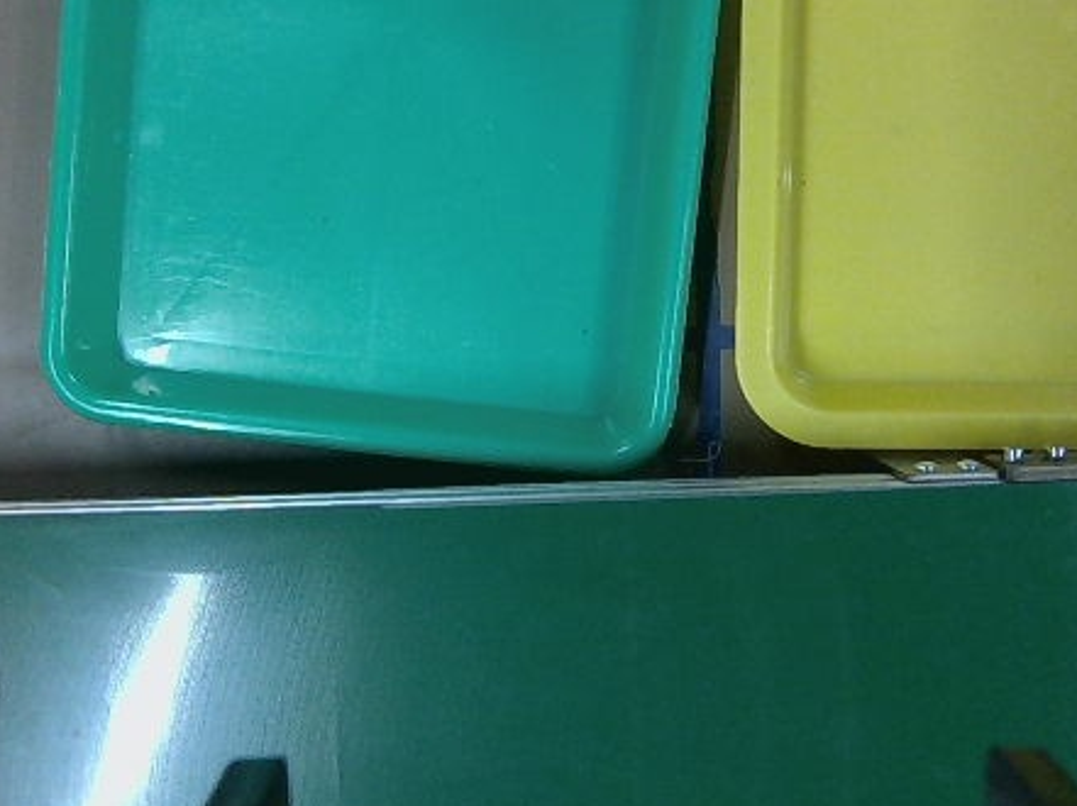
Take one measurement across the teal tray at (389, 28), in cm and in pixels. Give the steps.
True span ≈ 25.0 cm
Edges: (61, 82), (702, 129)
Apparent span = √((702 - 61)² + (129 - 82)²) = 643 px
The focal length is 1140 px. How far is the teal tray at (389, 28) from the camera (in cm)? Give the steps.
Depth = focal length × true span / apparent span = 1140 × 25.0 / 643 = 44.3 cm
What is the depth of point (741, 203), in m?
0.43
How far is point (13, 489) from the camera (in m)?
0.48
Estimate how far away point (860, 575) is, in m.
0.40
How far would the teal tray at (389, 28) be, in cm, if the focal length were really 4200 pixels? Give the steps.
Depth = focal length × true span / apparent span = 4200 × 25.0 / 643 = 163.3 cm
